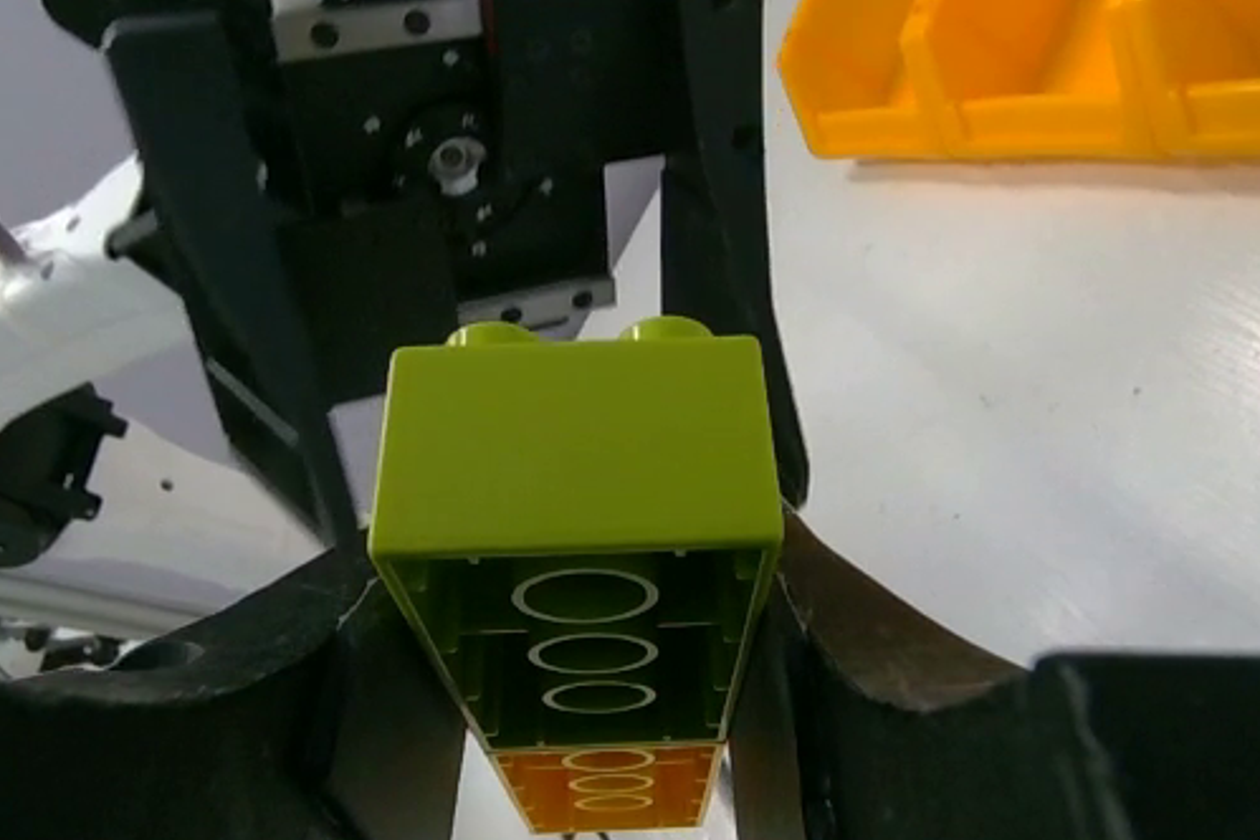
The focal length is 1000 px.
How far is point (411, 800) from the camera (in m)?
0.098
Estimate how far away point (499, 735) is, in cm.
13.0
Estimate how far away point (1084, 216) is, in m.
0.460
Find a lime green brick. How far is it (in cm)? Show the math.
Position in the image: (578, 535)
Opposite edges: (370, 541), (780, 529)
Span in pixels = √((780 − 370)² + (541 − 529)²) = 410 px
True span ≈ 3.3 cm
Depth = focal length × true span / span in pixels = 1000 × 3.3 / 410 = 8.0 cm
